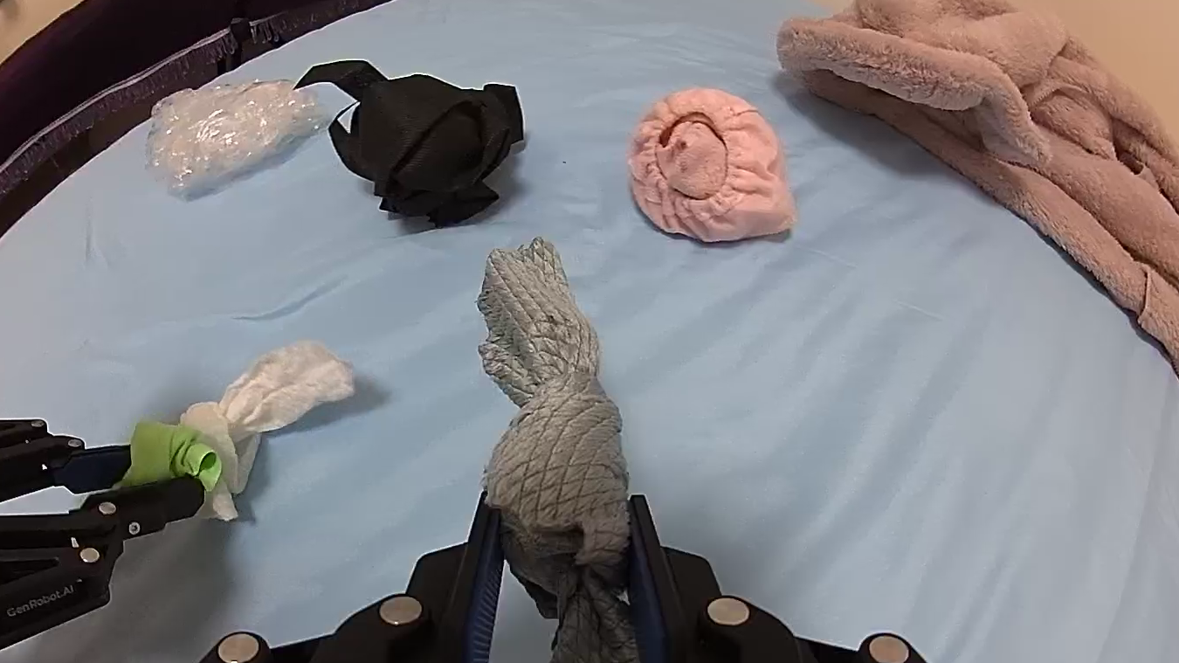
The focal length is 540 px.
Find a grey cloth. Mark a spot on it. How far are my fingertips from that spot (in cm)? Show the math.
Where the fingertips would meet: at (567, 523), depth ≈ 12.9 cm
Grey cloth: at (559, 479), depth ≈ 11.0 cm
Forward = object depth − fingertip depth = 11.0 − 12.9 = -1.9 cm
Right of the fingertips ≈ -0.2 cm
Down from the fingertips ≈ -1.5 cm
Straight-line distance = √(forward² + right² + down²) = √((-1.9)² + (-0.2)² + (-1.5)²) = 2.4 cm
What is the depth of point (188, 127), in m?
0.303
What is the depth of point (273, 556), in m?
0.194
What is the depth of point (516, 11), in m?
0.490
